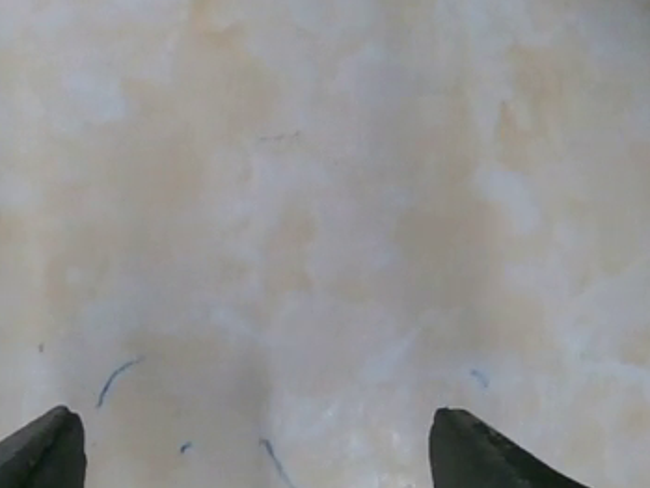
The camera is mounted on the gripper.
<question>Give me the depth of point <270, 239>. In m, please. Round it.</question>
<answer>From the lens, point <270, 239> is about 0.24m away.</answer>
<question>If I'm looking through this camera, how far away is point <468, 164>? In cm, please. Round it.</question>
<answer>The depth of point <468, 164> is 26cm.</answer>
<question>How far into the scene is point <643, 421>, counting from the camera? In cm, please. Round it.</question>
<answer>The estimated depth of point <643, 421> from the camera is 25cm.</answer>
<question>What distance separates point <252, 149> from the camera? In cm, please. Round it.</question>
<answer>Relative to the camera, point <252, 149> sits at a depth of 24cm.</answer>
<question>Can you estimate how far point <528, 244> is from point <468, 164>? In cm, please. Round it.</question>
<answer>The distance separating point <468, 164> and point <528, 244> is roughly 3cm.</answer>
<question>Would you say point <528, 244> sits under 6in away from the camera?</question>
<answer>No.</answer>
